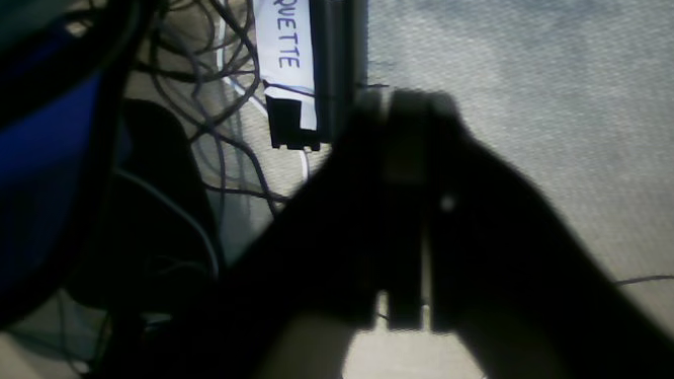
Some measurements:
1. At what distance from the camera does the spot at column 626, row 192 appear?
68.9 centimetres
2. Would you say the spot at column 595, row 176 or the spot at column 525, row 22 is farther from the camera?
the spot at column 595, row 176
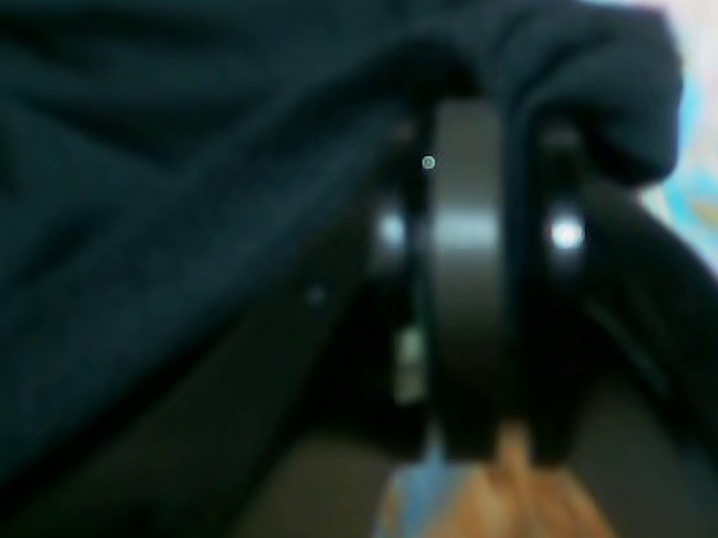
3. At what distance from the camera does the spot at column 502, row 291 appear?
9.3 centimetres
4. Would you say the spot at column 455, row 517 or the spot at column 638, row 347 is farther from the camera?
the spot at column 455, row 517
